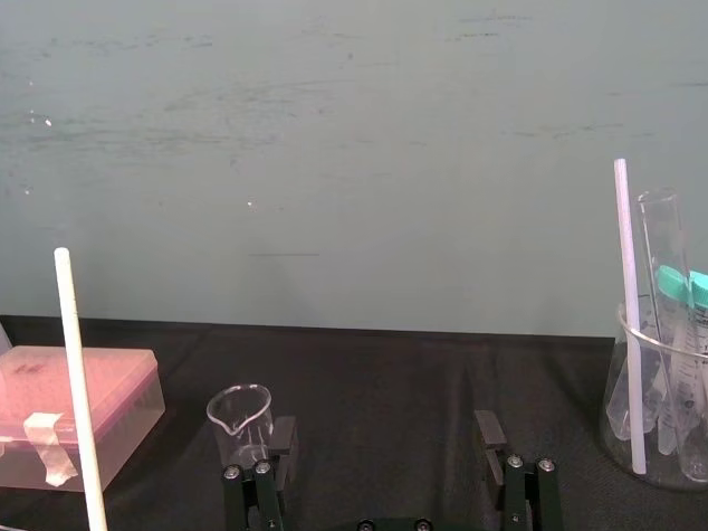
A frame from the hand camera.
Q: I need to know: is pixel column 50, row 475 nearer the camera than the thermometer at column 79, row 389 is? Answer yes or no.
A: No
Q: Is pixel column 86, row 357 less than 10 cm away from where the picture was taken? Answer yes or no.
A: No
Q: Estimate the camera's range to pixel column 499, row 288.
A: 69.7 cm
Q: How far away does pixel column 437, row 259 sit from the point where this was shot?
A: 69.4 cm
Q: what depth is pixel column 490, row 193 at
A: 64.4 cm
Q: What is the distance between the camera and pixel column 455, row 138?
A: 62.4 cm
